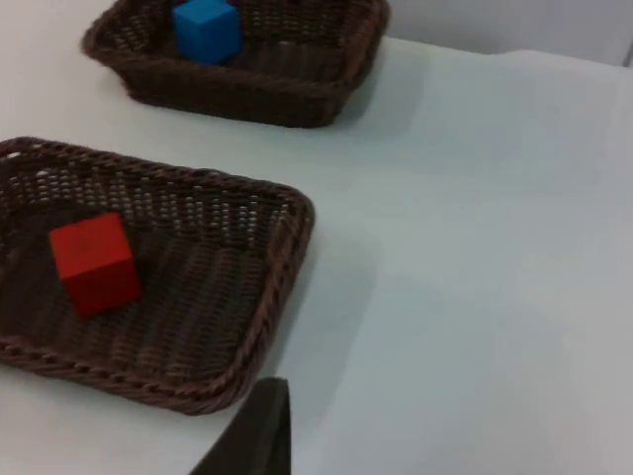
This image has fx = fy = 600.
- the red cube at column 94, row 262 distance from lens: 42.9 cm
- spatial distance pixel column 151, row 434 to the red cube at column 94, row 262: 12.6 cm
- depth offset pixel column 58, row 68 relative to pixel column 358, row 186: 14.0 cm
- camera depth of pixel column 598, row 198: 54.8 cm
